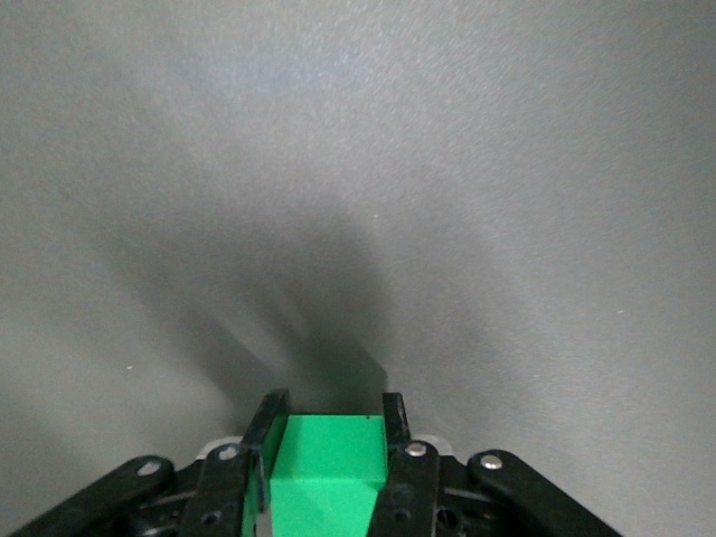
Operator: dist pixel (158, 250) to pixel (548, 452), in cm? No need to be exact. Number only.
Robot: 16
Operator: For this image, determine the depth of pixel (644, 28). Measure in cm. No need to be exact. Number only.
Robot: 13
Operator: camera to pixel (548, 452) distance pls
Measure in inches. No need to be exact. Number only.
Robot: 6
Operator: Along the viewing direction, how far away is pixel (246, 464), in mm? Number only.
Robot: 113
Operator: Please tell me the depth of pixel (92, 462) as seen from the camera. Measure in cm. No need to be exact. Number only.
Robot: 16
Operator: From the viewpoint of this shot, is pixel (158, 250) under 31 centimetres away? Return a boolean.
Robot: true
